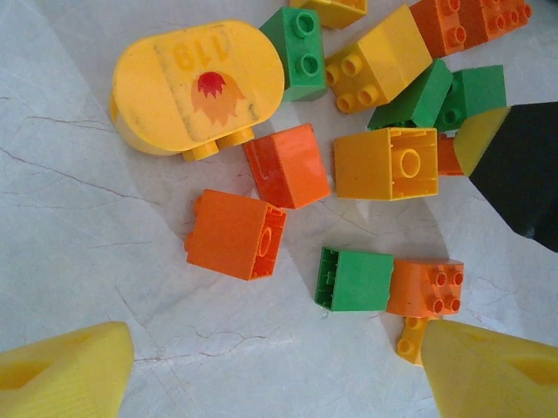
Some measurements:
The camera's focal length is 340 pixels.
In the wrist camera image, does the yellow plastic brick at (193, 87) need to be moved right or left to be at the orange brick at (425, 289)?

right

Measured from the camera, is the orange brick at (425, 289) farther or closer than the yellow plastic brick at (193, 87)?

farther

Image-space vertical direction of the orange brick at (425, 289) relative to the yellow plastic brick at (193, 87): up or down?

down

